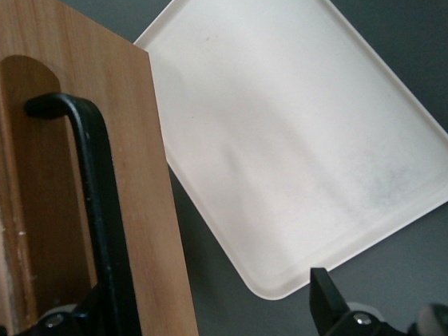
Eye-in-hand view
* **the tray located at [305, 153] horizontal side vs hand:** right
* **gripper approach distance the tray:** 20.6 centimetres
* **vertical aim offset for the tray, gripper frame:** 4.4 centimetres up
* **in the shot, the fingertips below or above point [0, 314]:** above
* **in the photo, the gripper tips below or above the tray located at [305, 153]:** below
